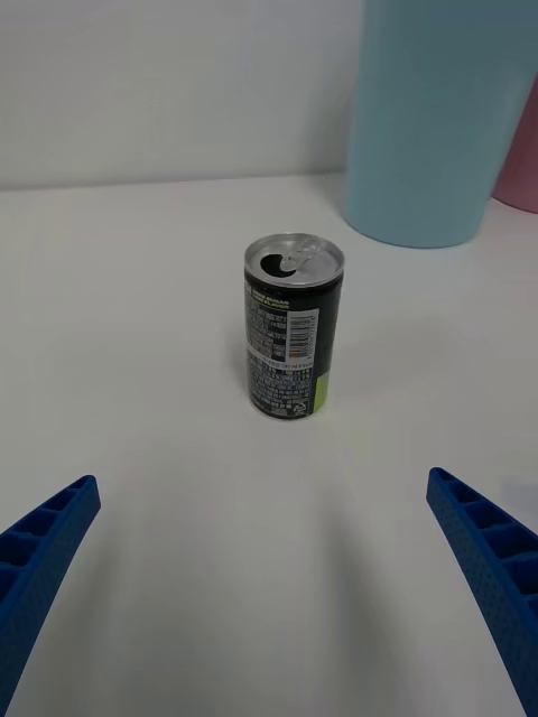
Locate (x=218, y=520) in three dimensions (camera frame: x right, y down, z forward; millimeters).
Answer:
(-26, 83, 227)

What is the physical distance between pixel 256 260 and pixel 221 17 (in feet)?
1.283

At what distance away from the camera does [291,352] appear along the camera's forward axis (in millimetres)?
239

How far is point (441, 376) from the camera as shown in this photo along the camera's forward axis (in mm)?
305

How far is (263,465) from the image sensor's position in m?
0.253

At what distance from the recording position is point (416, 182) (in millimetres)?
398

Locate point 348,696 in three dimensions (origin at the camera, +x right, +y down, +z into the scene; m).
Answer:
(0.032, 0.132, 0.172)

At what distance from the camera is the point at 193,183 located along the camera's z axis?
56.8 cm

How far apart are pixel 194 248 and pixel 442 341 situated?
0.255 metres

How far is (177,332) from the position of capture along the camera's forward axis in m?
0.347

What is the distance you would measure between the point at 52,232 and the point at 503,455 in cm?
47.4

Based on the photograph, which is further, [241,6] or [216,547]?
[241,6]

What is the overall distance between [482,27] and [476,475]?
31.5cm

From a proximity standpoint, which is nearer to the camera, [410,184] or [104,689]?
[104,689]

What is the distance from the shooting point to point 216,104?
1.699 ft

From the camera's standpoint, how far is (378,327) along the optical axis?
349 millimetres

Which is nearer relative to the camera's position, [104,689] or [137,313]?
[104,689]

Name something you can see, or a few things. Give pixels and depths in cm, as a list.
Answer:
- aluminum can [290,327]: 22.7 cm
